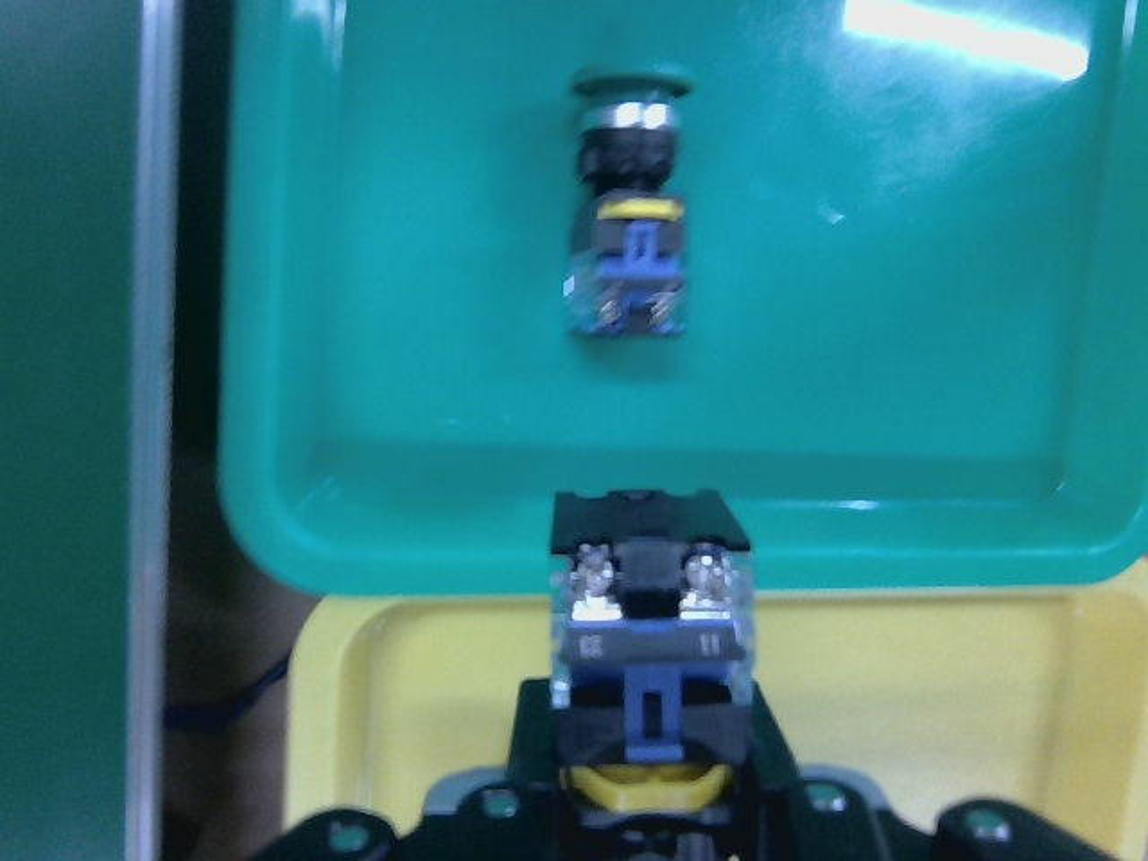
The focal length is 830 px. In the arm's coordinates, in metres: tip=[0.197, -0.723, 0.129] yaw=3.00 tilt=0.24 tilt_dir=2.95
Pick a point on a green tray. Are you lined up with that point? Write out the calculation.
Green tray: pixel (903, 381)
Where the gripper would land: (640, 736)
Gap right in the image ≈ 0.140 m
Gap up in the image ≈ 0.059 m
Image right, in the arm's axes = (cos(yaw), sin(yaw)) = (cos(3.00), sin(3.00)) = (-0.990, 0.141)
Image up, in the arm's axes = (-sin(yaw), cos(yaw)) = (-0.141, -0.990)
Move = gap right × image right + gap up × image up = 0.140 × (-0.990, 0.141) + 0.059 × (-0.141, -0.990) = (-0.147, -0.039) m
Goal = tip + move = (0.197, -0.723) + (-0.147, -0.039) = (0.050, -0.762) m
Distance to move = √((-0.147)² + (-0.039)²) = 0.152 m
Lined up (within 0.02 m)? 0.152 ≥ 0.02, so no
